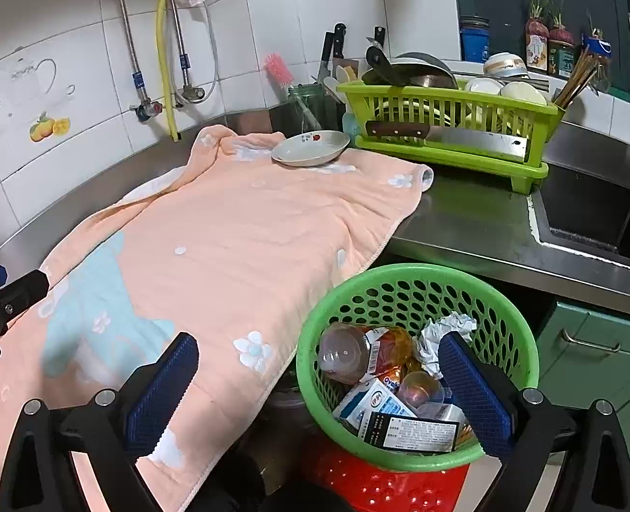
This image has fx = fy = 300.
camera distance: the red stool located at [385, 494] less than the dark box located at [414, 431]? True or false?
False

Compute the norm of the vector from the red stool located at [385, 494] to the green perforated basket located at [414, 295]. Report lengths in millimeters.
328 mm

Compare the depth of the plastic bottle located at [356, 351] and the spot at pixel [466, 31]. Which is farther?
The spot at pixel [466, 31]

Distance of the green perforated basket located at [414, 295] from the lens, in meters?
0.408 m

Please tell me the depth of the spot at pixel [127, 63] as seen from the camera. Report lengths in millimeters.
487 mm

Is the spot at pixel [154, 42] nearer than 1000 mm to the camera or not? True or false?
True

